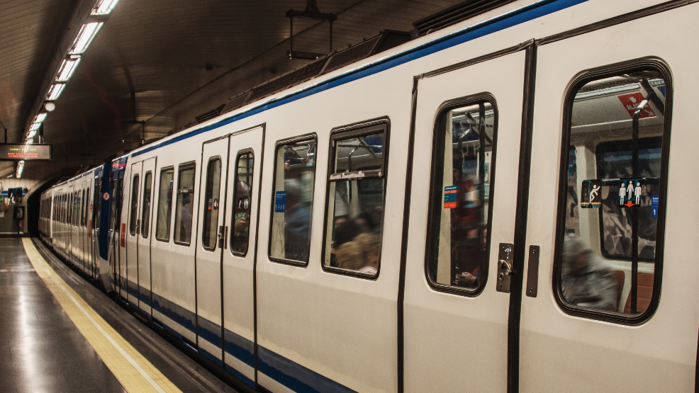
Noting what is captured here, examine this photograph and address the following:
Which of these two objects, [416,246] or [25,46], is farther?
[25,46]

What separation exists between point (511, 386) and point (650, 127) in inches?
46.4

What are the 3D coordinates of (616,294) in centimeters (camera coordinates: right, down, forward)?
(99, 36, 239)

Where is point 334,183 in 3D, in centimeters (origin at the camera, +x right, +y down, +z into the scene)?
(-10, -8, 416)

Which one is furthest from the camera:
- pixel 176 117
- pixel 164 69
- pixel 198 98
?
pixel 176 117

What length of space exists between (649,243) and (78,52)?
997cm

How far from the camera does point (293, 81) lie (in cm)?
532

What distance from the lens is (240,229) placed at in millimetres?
5620

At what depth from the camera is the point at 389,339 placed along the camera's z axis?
11.4 ft

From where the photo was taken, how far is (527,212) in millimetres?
2671

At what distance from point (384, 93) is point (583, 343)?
6.11 feet

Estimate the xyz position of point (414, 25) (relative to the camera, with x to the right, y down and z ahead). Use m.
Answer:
(0.38, -1.02, 3.77)

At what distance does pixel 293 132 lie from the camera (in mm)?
4794

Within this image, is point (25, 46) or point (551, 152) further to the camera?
point (25, 46)

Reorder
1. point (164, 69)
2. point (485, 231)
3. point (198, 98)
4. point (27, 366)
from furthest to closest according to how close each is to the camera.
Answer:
point (198, 98), point (164, 69), point (27, 366), point (485, 231)

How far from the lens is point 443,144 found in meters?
3.23

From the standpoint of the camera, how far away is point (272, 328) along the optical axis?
4908mm

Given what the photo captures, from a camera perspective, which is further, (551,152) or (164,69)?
(164,69)

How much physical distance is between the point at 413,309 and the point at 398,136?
951 mm

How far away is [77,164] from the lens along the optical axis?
133 feet

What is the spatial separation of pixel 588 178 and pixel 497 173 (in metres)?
0.45

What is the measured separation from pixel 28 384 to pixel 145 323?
3601mm

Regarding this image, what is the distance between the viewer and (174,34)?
12.0 m
